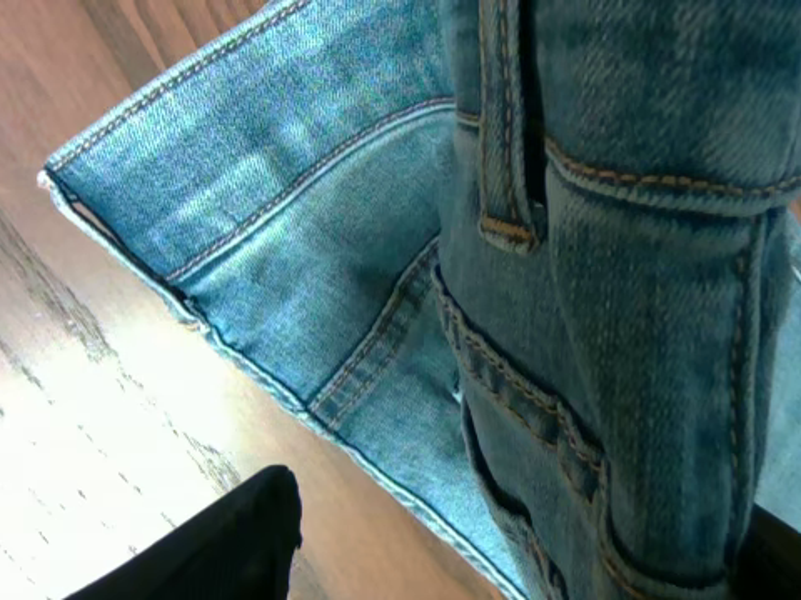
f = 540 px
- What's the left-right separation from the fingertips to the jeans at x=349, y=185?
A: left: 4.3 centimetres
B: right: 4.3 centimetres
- A: left: 4.3 centimetres
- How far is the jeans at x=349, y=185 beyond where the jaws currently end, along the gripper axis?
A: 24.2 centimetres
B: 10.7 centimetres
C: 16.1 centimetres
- B: 10.7 centimetres
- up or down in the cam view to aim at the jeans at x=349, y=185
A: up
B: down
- A: up
